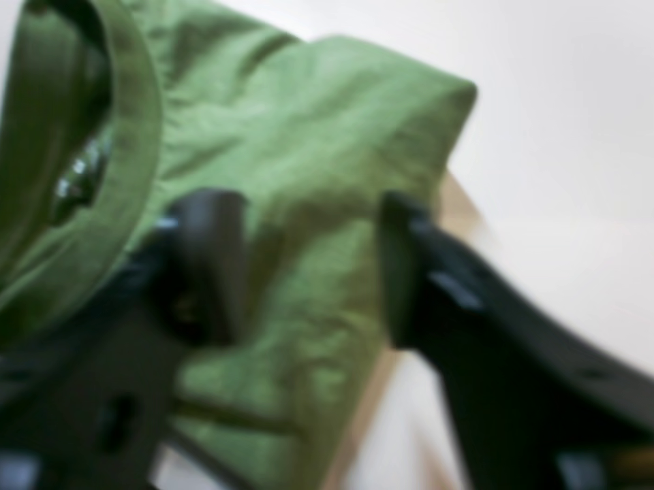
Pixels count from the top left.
> I'm wondering how far the surface at (x=589, y=107) is from the surface at (x=627, y=137).
a. 44 mm b. 27 mm c. 11 mm d. 17 mm
b
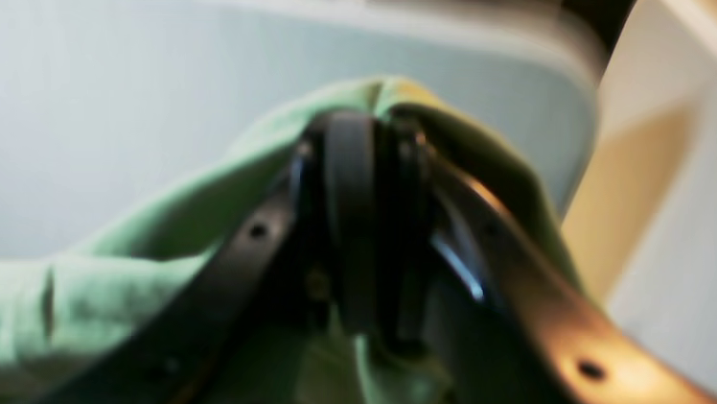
> I'm wondering how far the surface at (x=116, y=389) is from the surface at (x=454, y=51).
a. 445 mm b. 216 mm
a
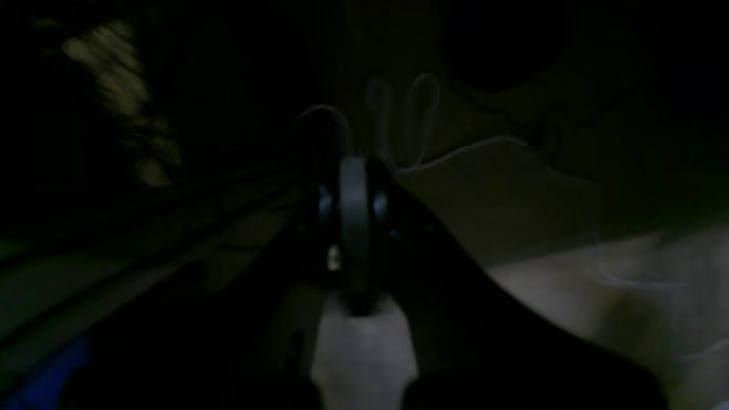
> I'm wondering how far the surface at (x=580, y=274) is from the surface at (x=445, y=90).
a. 98 mm b. 552 mm c. 311 mm d. 175 mm
c
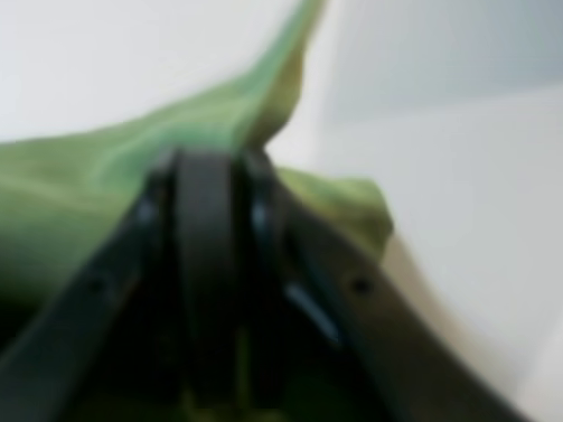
> I'm wondering how far the surface at (x=387, y=13) is from the surface at (x=545, y=301).
a. 66 mm b. 298 mm c. 141 mm
c
